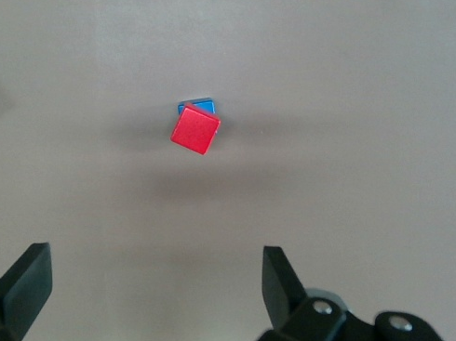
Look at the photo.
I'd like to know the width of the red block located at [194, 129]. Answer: It's about 5.0 centimeters across.
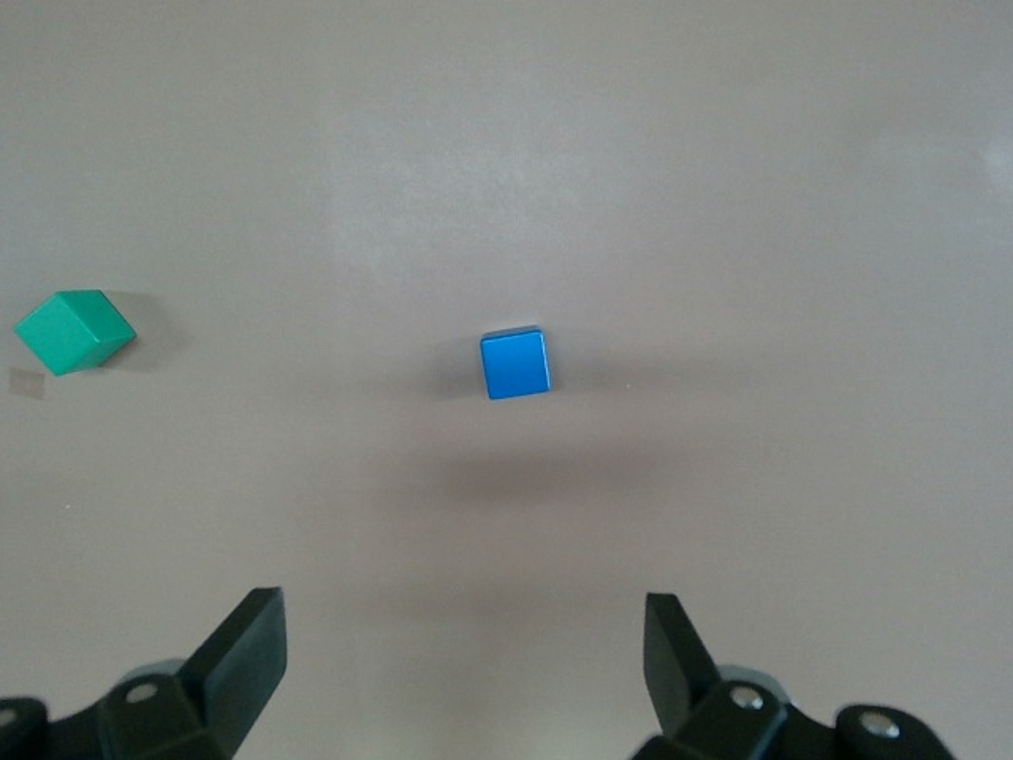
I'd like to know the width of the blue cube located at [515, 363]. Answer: It's about 5.1 centimeters across.
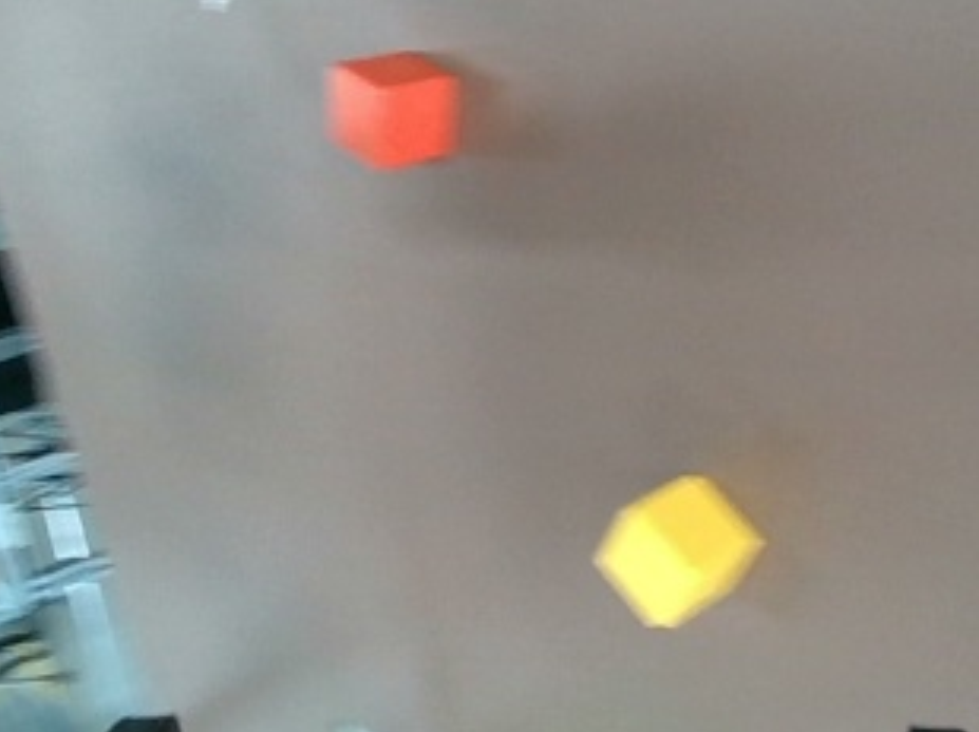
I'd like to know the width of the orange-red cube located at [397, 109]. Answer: It's about 8.2 centimeters across.
